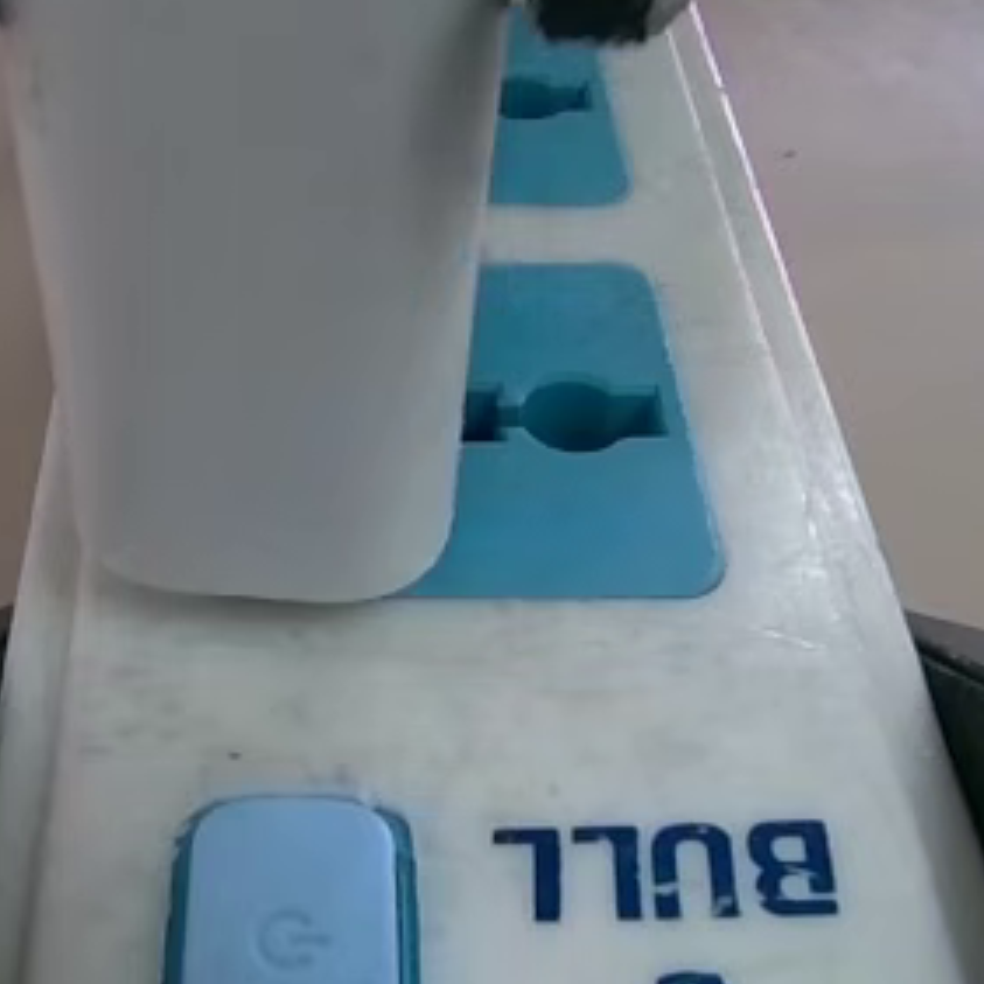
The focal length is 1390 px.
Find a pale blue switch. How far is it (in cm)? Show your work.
Position in the image: (292, 975)
Endpoints: (180, 978), (400, 978)
Size in the image = 400 − 180 = 220 px
True size ≈ 1.2 cm
Distance from the camera = focal length × true size / size in the image = 1390 × 1.2 / 220 = 7.6 cm
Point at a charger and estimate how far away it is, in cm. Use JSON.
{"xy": [246, 159], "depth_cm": 6.7}
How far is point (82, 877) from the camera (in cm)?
8.0
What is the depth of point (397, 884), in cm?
7.7
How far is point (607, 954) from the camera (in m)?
0.077
